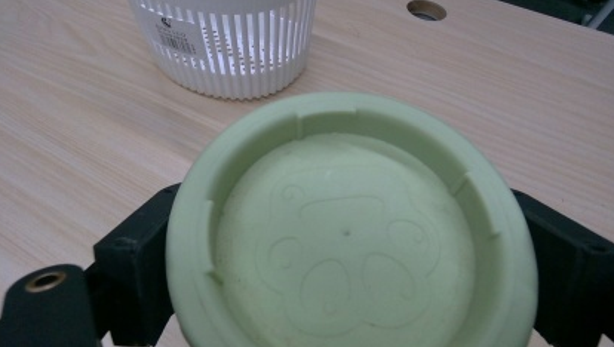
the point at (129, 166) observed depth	236mm
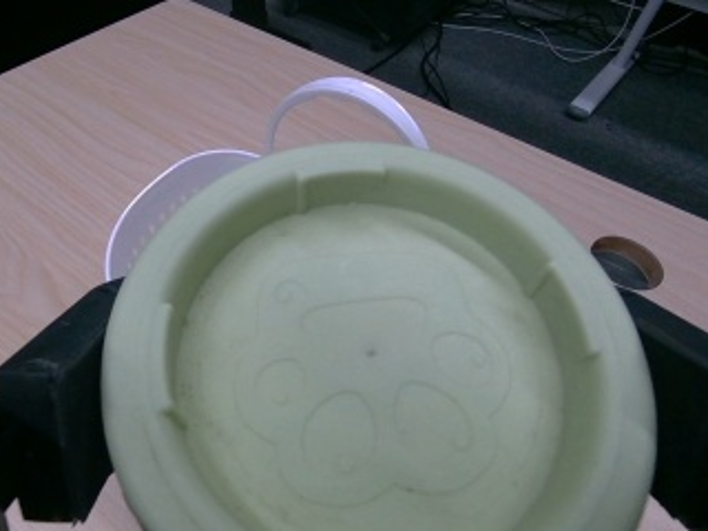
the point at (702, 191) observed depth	1446mm
